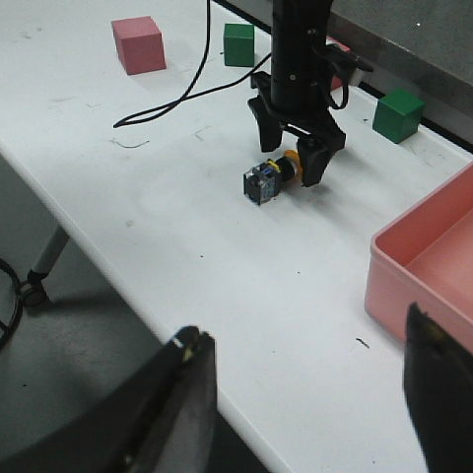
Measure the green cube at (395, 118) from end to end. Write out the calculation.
Real size ≈ 6.5 cm
Opposite edges: (387, 137), (408, 94)
Apparent size = √((408 − 387)² + (137 − 94)²) = 48 px
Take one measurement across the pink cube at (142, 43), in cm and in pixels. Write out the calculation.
Real size ≈ 7.0 cm
Opposite edges: (116, 49), (161, 40)
Apparent size = √((161 − 116)² + (49 − 40)²) = 46 px
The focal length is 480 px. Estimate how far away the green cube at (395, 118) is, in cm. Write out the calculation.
Distance from the camera = focal length × real size ÷ apparent size = 480 × 6.5 ÷ 48 = 65.0 cm
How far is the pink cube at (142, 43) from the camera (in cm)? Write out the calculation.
Distance from the camera = focal length × real size ÷ apparent size = 480 × 7.0 ÷ 46 = 73.0 cm
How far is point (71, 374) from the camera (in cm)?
117.5
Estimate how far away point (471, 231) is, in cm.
57.7
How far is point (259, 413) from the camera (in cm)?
42.3
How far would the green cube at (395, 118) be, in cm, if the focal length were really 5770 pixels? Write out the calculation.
Distance from the camera = focal length × real size ÷ apparent size = 5770 × 6.5 ÷ 48 = 781.4 cm
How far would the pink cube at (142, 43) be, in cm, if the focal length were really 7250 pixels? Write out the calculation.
Distance from the camera = focal length × real size ÷ apparent size = 7250 × 7.0 ÷ 46 = 1103.3 cm
